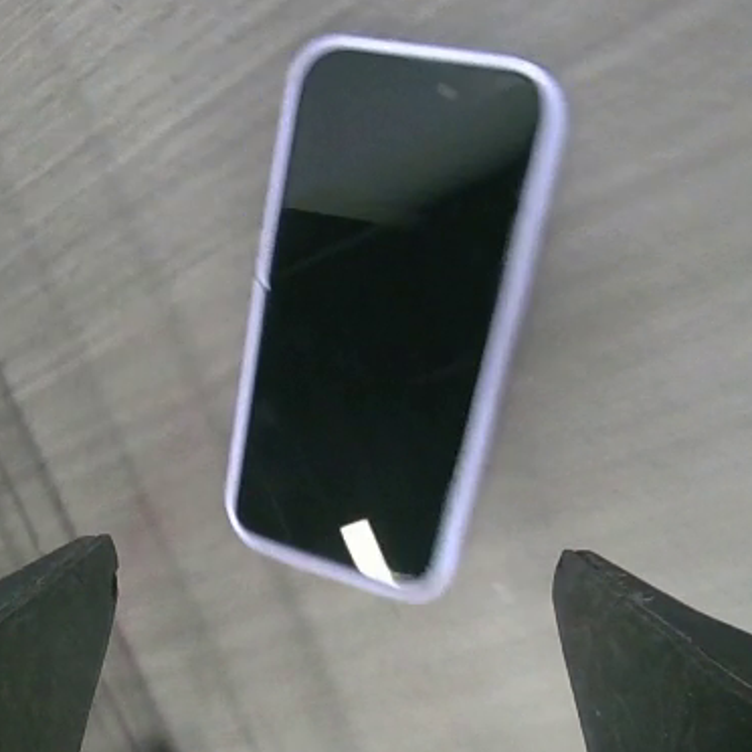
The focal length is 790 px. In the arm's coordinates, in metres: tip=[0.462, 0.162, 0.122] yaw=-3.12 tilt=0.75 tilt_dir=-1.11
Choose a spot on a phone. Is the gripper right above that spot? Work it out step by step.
Phone: at (417, 150)
Going straight down, the gripper lands at: (451, 478)
Error right in the image ≈ -0.012 m
Error up in the image ≈ 0.090 m
Image right, in the arm's axes = (cos(yaw), sin(yaw)) = (cos(-3.12), sin(-3.12)) = (-1.000, -0.022)
Image up, in the arm's axes = (-sin(yaw), cos(yaw)) = (0.022, -1.000)
Move = error right × image right + error up × image up = -0.012 × (-1.000, -0.022) + 0.090 × (0.022, -1.000) = (0.014, -0.090) m
Goal = tip + move = (0.462, 0.162) + (0.014, -0.090) = (0.476, 0.072) m
Length of the move = √(0.014² + (-0.090)²) = 0.091 m
Lined up (within 0.02 m)? 0.091 ≥ 0.02, so no
